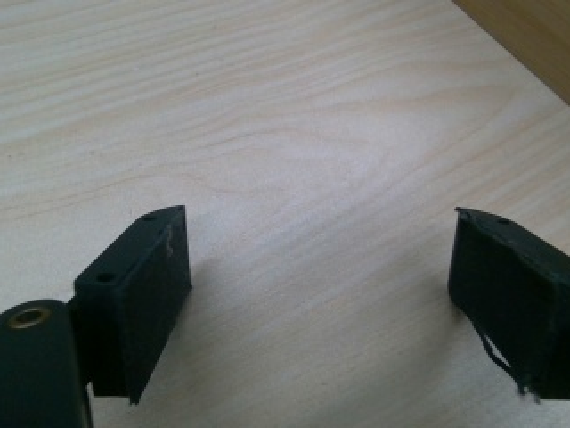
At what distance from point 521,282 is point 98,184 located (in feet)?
0.376

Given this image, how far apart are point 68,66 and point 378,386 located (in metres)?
0.152

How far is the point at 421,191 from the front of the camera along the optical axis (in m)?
0.119

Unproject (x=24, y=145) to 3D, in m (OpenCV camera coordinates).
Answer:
(-0.086, -0.023, 0.128)

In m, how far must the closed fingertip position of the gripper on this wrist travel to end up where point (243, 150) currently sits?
0.039

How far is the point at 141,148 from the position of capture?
0.417ft

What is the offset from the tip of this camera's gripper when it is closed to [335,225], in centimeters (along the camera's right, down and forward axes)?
(0.4, -0.4, 0.0)

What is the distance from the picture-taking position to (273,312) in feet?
0.332

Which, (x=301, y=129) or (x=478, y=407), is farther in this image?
(x=301, y=129)

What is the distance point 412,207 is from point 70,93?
12.5cm

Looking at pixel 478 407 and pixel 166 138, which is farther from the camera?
pixel 166 138

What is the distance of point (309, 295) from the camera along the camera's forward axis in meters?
0.103

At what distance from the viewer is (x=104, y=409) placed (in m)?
0.084

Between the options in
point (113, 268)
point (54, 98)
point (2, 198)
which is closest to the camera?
point (113, 268)

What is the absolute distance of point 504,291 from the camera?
0.237 feet

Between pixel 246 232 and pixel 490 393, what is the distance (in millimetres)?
74

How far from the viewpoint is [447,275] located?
4.18 inches

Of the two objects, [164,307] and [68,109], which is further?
[68,109]

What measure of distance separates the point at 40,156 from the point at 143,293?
84 mm

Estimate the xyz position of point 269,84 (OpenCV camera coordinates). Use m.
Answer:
(-0.005, -0.047, 0.141)

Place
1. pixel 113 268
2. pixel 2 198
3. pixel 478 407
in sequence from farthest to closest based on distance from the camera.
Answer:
pixel 2 198
pixel 478 407
pixel 113 268

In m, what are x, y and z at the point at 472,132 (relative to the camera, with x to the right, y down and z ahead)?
(0.064, -0.028, 0.131)

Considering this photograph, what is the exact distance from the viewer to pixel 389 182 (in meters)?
0.121

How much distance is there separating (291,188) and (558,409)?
0.277 ft

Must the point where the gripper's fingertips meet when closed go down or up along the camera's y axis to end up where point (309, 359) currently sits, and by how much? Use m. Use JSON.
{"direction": "down", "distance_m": 0.028}

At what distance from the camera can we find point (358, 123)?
0.132 m

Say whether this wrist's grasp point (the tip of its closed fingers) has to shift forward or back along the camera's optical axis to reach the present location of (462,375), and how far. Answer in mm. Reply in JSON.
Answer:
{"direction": "back", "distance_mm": 20}
